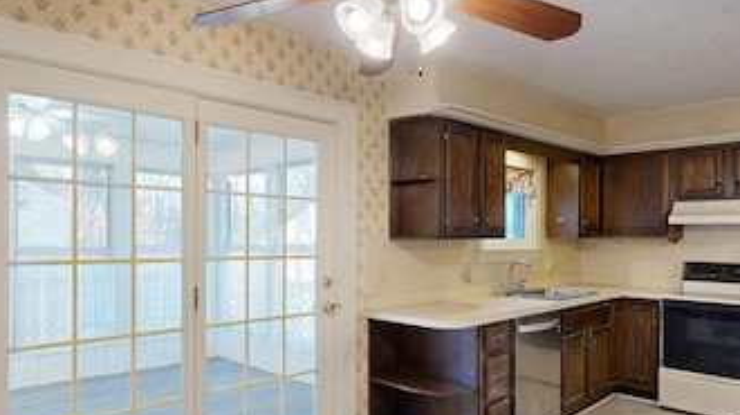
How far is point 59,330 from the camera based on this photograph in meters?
2.21

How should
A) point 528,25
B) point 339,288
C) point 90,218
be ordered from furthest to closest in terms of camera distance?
point 339,288
point 90,218
point 528,25

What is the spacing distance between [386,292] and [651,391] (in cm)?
247

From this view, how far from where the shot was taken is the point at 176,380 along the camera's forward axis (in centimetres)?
258

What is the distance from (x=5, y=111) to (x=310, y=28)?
1497mm

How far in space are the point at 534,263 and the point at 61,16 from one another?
12.8 feet

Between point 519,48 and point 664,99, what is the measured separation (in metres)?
1.81

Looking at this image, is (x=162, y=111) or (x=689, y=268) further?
(x=689, y=268)

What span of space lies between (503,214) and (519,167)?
3.24 ft

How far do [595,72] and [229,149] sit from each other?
2383 millimetres

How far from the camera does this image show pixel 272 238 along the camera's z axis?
3027mm

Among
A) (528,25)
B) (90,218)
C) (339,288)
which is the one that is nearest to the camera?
(528,25)

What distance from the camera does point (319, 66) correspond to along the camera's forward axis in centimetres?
326

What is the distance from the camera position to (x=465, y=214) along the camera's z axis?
12.0ft

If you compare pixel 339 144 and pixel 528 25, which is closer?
pixel 528 25

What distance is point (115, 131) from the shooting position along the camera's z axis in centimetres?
242

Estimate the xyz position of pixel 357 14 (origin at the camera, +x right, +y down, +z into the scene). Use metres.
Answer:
(-0.04, -0.53, 1.65)

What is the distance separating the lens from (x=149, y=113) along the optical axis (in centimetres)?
252

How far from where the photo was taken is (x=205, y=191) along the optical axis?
8.90ft

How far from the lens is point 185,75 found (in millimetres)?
2604

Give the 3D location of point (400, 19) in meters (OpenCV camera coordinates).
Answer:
(0.08, -0.53, 1.67)

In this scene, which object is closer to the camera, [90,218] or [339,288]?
[90,218]

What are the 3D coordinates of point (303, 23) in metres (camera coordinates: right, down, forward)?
(-0.34, -0.92, 2.97)
